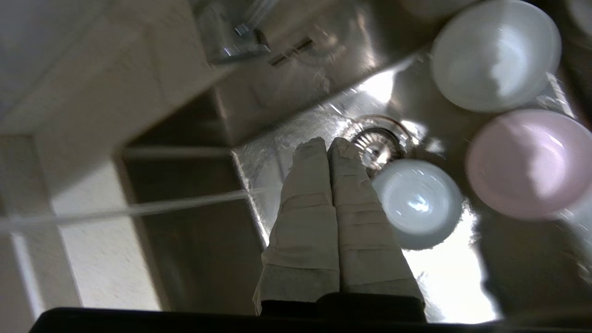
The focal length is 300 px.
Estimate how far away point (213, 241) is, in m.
0.445
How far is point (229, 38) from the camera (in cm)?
21.5
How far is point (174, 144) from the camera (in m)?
0.421
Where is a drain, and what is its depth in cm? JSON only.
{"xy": [379, 140], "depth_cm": 45.4}
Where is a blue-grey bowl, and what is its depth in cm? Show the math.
Position in the image: (416, 200)
Edges: (402, 159), (441, 242)
Apparent span = √((441 − 402)² + (242 − 159)²) = 92 px
Actual span ≈ 13.4 cm
Distance from the camera = focal length × actual span ÷ apparent span = 300 × 13.4 ÷ 92 = 43.7 cm
